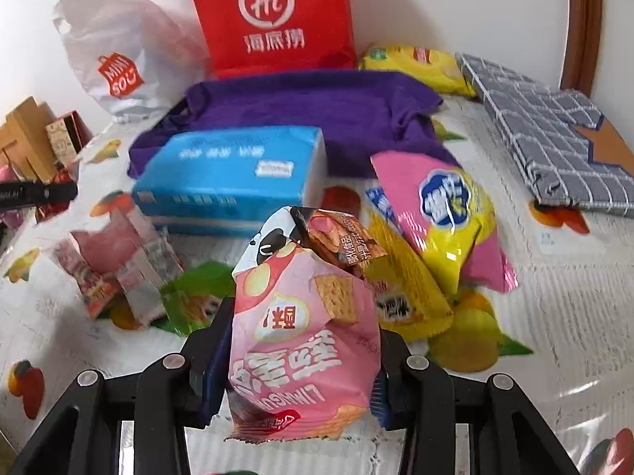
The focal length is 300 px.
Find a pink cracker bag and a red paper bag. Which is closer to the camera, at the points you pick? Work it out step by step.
Pink cracker bag: at (299, 345), depth ≈ 7.3 cm
Red paper bag: at (276, 4), depth ≈ 33.2 cm
Compare the depths: 7.3 < 33.2
Closer: pink cracker bag
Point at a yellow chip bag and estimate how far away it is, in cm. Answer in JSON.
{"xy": [415, 66], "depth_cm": 37.7}
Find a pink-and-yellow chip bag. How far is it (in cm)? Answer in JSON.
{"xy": [449, 210], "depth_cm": 16.0}
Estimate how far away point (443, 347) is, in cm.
16.0
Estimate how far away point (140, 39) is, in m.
0.358
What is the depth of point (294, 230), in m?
0.095
